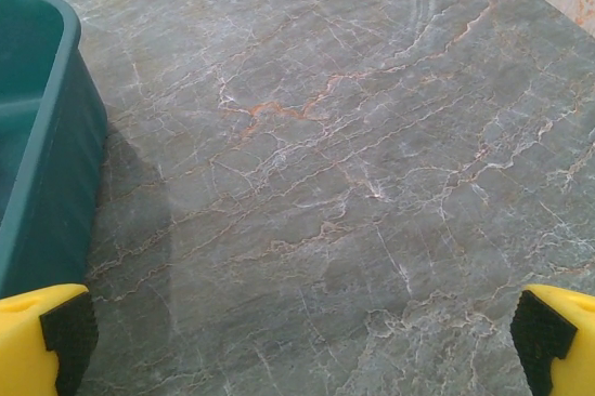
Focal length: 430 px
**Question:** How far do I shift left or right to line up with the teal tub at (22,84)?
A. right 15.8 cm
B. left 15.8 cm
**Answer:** B

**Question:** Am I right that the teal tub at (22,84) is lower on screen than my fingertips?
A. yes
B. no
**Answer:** B

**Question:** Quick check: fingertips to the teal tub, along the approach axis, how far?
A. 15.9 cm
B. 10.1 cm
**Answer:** A

